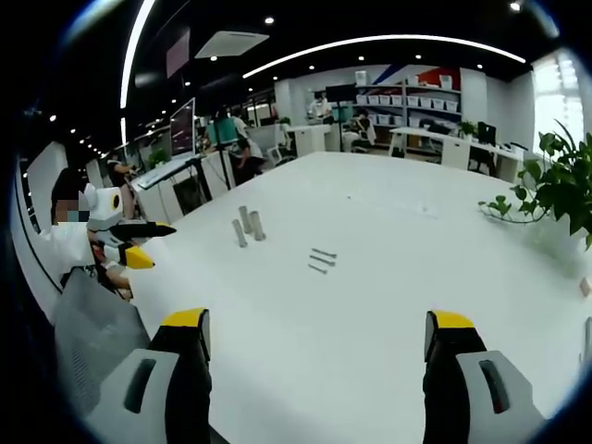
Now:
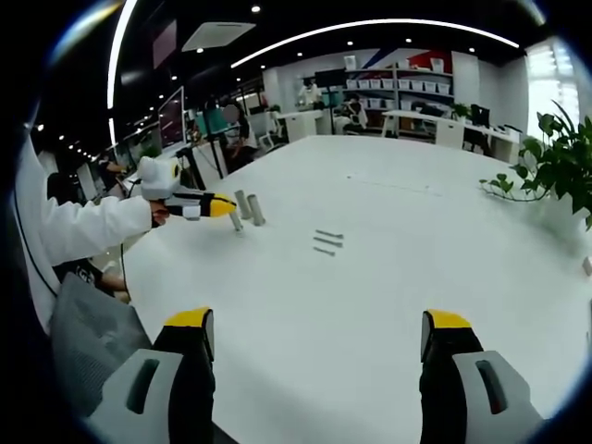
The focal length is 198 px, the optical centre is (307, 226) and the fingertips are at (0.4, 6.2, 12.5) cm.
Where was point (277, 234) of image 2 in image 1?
[275, 249]
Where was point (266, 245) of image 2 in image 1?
[265, 259]
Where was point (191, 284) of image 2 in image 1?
[192, 289]
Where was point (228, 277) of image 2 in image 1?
[227, 286]
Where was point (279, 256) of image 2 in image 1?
[276, 271]
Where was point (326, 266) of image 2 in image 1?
[319, 283]
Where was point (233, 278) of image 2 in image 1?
[231, 288]
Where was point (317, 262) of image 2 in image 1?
[311, 279]
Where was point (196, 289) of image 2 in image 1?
[197, 294]
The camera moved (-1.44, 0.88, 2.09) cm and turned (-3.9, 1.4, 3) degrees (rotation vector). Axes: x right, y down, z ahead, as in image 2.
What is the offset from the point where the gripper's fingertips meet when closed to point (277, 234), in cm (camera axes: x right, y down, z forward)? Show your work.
Match in image 1: (275, 249)
Lens distortion: small
With the camera's turn undone = (275, 249) rotated by (3.9, -1.4, -3) degrees = (271, 237)
Parallax in x = 271 - 277 = -6 px, too small to triangulate
Depth ≈ 36.8 cm
Right of the camera ≈ -5.8 cm
Down from the camera ≈ 1.5 cm
From the fingertips = (right, down, depth) - fingertips = (-5.8, 1.5, 36.8) - (0.4, 6.2, 12.5) = (-6.2, -4.7, 24.3) cm
Between the fingers? no
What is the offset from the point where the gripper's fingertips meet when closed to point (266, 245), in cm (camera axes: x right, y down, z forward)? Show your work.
Match in image 1: (265, 259)
Lens distortion: small
With the camera's turn undone = (265, 259) rotated by (3.9, -1.4, -3) degrees = (262, 248)
Parallax in x = 262 - 266 = -4 px, too small to triangulate
Depth ≈ 34.7 cm
Right of the camera ≈ -7.4 cm
Down from the camera ≈ 3.4 cm
From the fingertips = (right, down, depth) - fingertips = (-7.4, 3.4, 34.7) - (0.4, 6.2, 12.5) = (-7.8, -2.8, 22.2) cm
Between the fingers? no
